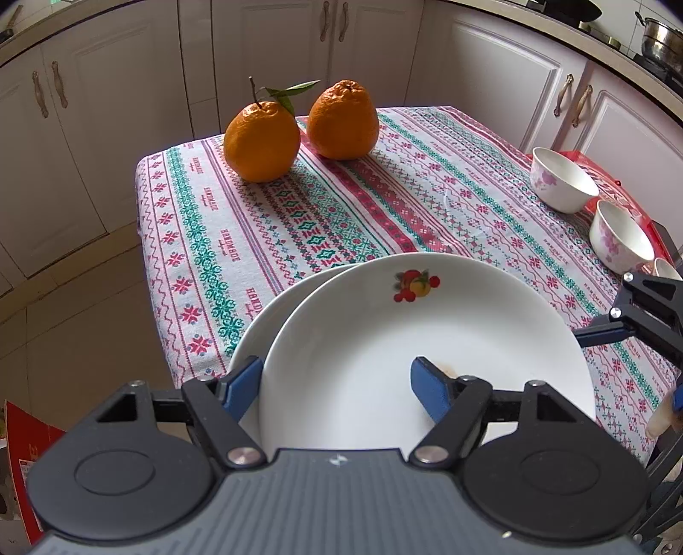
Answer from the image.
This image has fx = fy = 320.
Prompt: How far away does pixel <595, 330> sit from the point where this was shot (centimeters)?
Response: It's roughly 14.1 centimeters from the lens.

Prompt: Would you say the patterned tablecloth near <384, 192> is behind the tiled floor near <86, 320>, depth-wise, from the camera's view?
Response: No.

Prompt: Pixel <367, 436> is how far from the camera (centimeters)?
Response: 14.0 centimeters or so.

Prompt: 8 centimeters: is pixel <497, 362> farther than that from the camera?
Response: Yes.

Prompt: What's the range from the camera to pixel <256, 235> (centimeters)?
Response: 26.2 centimeters.

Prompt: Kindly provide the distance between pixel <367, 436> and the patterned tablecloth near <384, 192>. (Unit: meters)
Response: Close to 0.245 meters.

